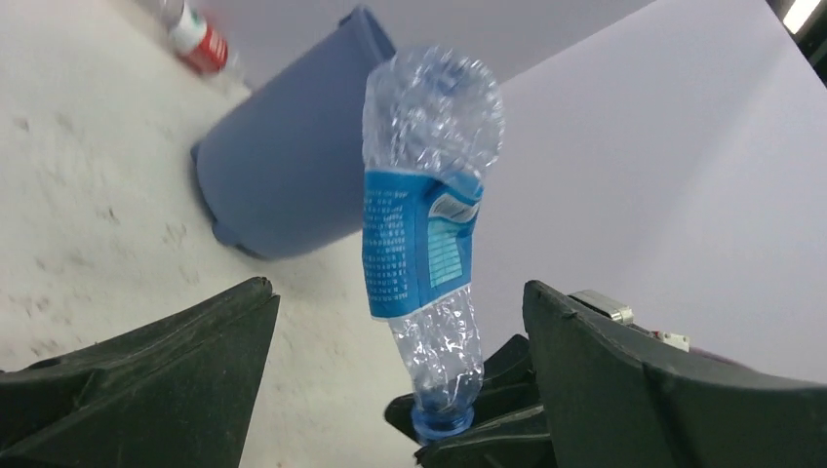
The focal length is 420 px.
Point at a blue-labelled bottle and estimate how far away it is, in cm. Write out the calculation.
Location: (432, 117)
Edge pixels: (433, 47), (433, 440)
Apparent size = 440 − 47 = 393 px
Real size ≈ 18.5 cm
Distance from the camera = focal length × real size / apparent size = 420 × 18.5 / 393 = 19.8 cm
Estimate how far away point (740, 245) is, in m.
0.723
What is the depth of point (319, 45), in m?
0.437
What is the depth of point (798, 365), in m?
0.662
